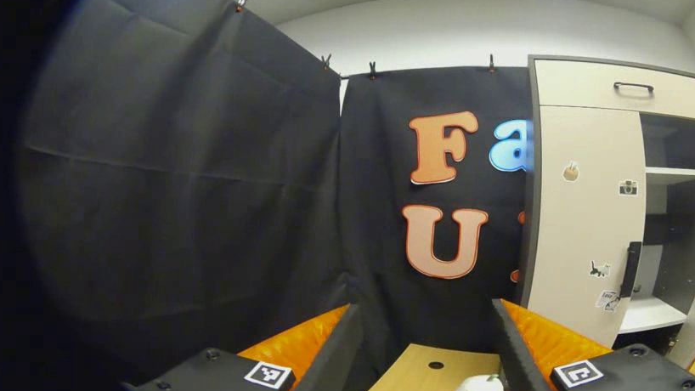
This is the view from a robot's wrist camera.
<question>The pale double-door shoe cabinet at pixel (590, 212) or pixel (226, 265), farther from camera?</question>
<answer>pixel (226, 265)</answer>
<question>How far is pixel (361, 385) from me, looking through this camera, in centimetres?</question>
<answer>around 106.4 centimetres</answer>
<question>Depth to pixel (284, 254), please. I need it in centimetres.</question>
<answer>around 88.2 centimetres</answer>
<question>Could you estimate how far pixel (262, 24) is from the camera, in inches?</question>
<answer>around 27.7 inches</answer>
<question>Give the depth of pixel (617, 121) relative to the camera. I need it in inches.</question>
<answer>around 13.6 inches</answer>
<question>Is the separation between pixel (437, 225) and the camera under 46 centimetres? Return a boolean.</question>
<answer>false</answer>
